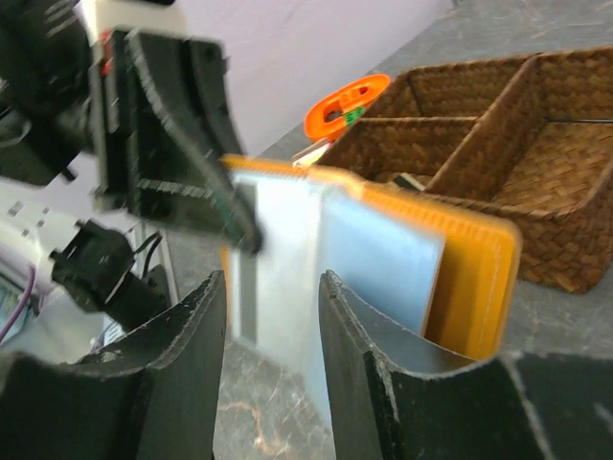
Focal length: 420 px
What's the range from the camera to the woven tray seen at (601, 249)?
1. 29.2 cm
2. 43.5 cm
1.
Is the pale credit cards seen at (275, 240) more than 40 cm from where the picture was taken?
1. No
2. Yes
1.
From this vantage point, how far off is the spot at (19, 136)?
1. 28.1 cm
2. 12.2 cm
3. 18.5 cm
1.
